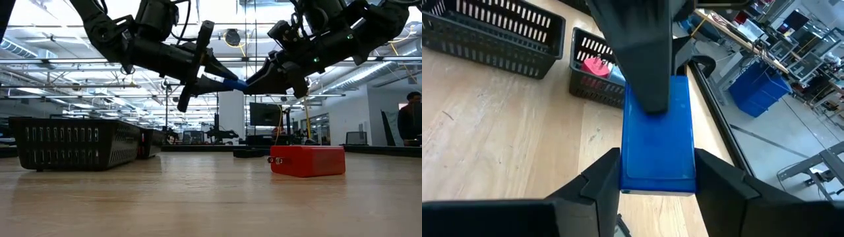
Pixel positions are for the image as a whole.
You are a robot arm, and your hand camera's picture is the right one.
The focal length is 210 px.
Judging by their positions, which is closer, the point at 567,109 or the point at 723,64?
the point at 567,109

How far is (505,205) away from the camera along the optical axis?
34 millimetres

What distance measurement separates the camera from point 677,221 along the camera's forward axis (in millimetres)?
252

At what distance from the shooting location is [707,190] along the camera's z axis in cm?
8.2

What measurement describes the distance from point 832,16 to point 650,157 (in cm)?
600.9

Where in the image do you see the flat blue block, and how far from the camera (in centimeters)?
(658, 135), 10.2 centimeters

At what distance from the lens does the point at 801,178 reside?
2522mm

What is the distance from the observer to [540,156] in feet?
0.718

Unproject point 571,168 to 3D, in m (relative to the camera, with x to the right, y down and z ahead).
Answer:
(-0.068, 0.052, 0.227)

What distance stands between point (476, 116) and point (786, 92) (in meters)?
3.329

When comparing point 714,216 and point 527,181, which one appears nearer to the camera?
point 714,216

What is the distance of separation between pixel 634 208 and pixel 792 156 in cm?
338.9

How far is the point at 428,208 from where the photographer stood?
0.113ft

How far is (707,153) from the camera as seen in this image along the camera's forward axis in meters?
0.094

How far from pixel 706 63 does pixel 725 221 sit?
619mm

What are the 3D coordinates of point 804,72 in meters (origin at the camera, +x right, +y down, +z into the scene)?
(3.901, -1.078, 4.809)

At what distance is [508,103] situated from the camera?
0.786ft

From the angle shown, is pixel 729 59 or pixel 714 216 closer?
pixel 714 216
